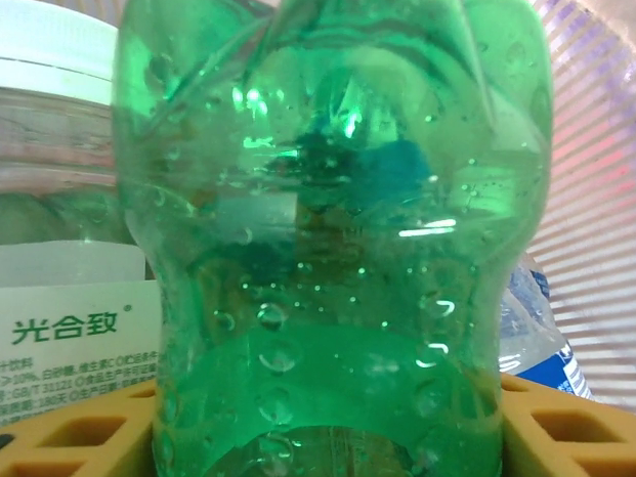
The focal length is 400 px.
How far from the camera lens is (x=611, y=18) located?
13.8 cm

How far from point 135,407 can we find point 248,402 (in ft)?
0.127

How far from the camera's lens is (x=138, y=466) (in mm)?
66

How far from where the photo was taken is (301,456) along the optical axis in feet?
0.143

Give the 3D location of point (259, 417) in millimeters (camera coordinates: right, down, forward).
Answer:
(-7, 20, 46)

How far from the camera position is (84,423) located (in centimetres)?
7.1

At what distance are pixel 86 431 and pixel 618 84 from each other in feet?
0.625

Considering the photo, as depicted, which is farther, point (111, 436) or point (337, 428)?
point (111, 436)

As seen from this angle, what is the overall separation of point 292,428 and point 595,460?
45 millimetres

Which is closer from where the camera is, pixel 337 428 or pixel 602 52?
pixel 337 428

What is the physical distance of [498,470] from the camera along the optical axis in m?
0.064

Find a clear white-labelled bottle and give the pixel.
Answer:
(66,200)

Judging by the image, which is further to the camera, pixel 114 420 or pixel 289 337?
pixel 114 420

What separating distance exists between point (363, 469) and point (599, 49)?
0.168m

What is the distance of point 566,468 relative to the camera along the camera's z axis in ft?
0.177

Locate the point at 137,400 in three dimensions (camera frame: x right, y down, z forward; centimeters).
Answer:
(-3.4, 3.1, 7.6)

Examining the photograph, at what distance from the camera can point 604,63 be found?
145 millimetres

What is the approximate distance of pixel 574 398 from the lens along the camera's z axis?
0.241 ft
